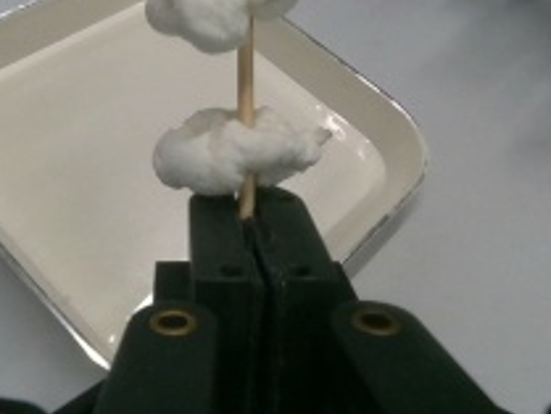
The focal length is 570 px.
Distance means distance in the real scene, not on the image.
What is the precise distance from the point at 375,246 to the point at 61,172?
0.114m

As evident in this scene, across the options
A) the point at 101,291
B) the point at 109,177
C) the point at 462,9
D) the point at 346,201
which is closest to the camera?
the point at 101,291

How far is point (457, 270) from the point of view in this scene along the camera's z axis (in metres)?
0.219

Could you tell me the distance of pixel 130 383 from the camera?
0.059m

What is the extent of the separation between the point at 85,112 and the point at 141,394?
0.168 meters

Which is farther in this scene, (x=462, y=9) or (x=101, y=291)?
(x=462, y=9)

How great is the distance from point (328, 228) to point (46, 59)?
0.127 m

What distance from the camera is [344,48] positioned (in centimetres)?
27.2

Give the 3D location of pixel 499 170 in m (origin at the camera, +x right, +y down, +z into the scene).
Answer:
(0.091, -0.015, 0.254)

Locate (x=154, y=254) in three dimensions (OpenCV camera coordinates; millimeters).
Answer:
(-40, 16, 184)

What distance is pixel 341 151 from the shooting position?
0.232 metres

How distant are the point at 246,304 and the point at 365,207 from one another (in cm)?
14.6

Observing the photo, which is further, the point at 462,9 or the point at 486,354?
the point at 462,9

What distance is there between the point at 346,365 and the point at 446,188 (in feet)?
0.601

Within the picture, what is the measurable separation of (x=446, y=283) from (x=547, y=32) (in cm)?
18.0

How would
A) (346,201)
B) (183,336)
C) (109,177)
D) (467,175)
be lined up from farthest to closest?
(467,175) → (346,201) → (109,177) → (183,336)

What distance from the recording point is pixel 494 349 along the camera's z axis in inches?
8.07

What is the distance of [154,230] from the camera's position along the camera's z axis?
188mm

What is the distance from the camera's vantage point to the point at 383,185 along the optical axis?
8.92 inches

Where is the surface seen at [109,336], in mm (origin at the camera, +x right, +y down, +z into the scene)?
(-49, 39, 165)

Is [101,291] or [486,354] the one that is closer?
[101,291]

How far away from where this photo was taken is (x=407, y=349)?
6.9 centimetres

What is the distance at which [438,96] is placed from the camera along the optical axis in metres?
0.271
